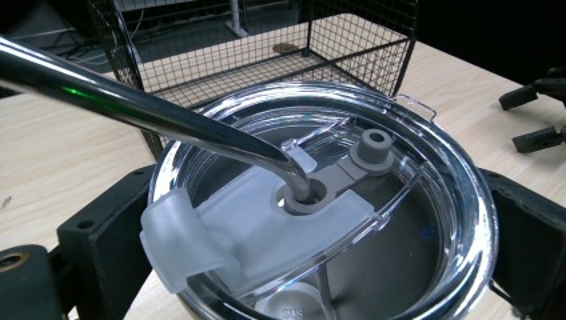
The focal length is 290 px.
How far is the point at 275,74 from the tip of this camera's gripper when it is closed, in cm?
39.1

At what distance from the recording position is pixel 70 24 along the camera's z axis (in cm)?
182.7

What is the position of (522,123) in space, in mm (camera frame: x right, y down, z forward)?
(337, -52, 404)

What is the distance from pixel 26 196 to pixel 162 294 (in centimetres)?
18.8

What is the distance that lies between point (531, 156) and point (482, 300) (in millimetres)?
228

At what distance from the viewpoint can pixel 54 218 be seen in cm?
27.2

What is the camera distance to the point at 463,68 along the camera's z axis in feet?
1.694

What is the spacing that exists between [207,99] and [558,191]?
0.440 meters

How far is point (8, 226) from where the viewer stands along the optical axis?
0.869 feet

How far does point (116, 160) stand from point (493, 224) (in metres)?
0.353

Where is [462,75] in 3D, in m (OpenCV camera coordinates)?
(0.310, -0.147, 0.498)

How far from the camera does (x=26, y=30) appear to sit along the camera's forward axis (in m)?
1.746

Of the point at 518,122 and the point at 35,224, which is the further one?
the point at 518,122

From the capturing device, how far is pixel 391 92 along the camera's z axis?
16.76 inches

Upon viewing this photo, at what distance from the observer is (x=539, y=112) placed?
0.423 m

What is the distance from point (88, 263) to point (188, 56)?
0.517 meters

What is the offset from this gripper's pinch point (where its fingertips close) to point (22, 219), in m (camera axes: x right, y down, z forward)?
(-0.255, 0.048, 0.157)

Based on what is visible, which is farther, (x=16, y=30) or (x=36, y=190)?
(x=16, y=30)

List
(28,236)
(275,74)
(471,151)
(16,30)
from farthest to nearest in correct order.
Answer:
1. (16,30)
2. (275,74)
3. (471,151)
4. (28,236)

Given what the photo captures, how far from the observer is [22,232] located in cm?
26.1

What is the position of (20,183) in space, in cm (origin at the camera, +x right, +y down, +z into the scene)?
(-27.5, 2.4, 30.2)

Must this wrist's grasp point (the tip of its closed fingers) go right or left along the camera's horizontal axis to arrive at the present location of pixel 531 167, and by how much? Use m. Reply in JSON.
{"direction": "right", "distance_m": 0.287}

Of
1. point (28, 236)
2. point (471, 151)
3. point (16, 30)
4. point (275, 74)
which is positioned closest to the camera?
point (28, 236)

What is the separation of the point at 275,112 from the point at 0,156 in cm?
38.4

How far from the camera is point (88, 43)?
1.898 meters

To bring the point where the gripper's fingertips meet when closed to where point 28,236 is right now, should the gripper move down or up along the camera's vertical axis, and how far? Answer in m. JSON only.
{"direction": "down", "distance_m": 0.061}
